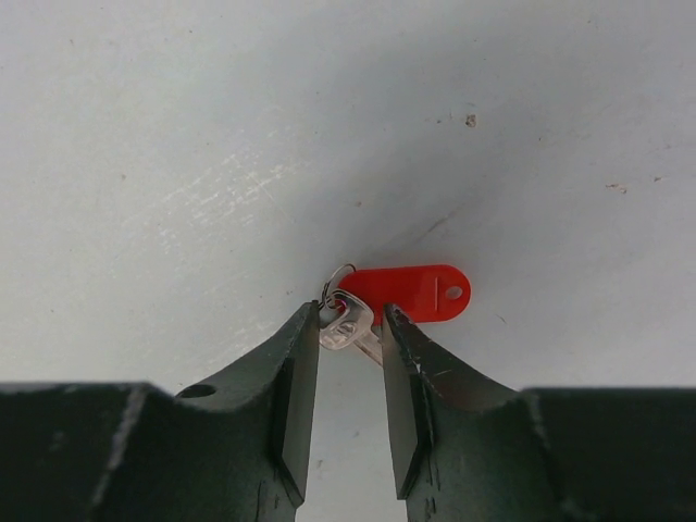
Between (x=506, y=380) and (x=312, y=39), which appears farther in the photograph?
(x=506, y=380)

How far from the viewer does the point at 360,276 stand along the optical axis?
0.15 metres

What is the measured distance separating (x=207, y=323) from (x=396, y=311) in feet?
0.24

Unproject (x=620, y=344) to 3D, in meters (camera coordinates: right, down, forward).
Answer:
(0.107, 0.032, 0.168)

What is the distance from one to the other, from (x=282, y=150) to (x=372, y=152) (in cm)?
3.1

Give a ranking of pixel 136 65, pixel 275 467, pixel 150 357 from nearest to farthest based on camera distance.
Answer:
pixel 275 467 → pixel 136 65 → pixel 150 357

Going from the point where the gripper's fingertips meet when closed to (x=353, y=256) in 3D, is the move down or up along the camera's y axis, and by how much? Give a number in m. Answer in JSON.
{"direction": "up", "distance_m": 0.020}

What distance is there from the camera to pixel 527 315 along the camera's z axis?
0.535 ft

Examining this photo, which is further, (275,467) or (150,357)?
(150,357)

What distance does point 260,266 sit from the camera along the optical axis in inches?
6.06

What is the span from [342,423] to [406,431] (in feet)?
0.32

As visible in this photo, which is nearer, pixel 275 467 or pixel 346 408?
pixel 275 467

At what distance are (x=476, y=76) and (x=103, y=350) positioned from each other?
167 mm

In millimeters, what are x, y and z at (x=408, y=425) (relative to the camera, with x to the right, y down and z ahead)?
(10, 30, 79)

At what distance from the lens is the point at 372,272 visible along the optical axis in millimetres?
152

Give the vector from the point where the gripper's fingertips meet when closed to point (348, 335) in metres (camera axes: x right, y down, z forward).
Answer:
(0.000, 0.009, 0.007)

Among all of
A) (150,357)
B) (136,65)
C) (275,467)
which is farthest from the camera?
(150,357)

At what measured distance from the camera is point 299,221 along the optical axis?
0.15m

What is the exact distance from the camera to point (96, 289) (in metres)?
0.15

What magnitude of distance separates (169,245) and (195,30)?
71mm

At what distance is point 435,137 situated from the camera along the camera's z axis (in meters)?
0.14

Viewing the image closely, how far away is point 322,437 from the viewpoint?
176mm

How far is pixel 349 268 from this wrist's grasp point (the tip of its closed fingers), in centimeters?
1.6

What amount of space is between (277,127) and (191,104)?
0.03 meters

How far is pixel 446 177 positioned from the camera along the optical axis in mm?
148

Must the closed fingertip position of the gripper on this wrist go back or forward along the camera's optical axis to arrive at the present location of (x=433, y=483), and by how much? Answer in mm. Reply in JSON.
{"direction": "back", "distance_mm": 86}

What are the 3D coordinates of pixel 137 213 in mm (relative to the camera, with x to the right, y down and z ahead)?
(-75, -17, 147)
